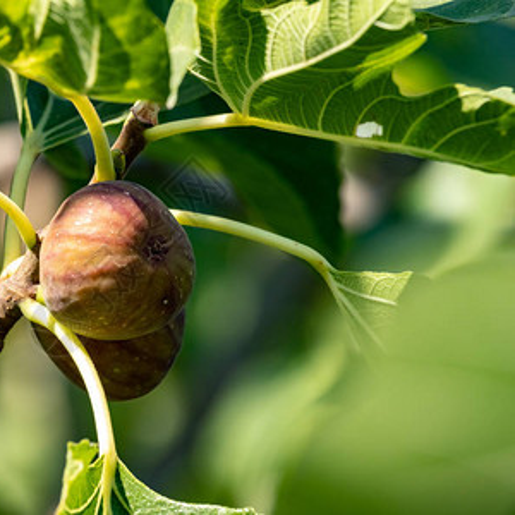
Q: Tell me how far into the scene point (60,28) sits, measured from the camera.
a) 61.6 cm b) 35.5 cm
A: b
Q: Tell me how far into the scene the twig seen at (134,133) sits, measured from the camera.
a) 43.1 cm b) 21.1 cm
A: a
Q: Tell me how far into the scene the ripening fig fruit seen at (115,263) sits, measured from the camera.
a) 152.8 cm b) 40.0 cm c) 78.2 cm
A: b
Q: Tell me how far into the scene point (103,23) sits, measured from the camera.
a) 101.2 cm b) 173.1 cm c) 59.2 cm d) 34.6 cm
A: d
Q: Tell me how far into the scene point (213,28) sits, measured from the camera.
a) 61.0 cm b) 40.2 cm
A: b
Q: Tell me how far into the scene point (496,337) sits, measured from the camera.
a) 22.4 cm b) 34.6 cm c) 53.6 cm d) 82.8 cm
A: a
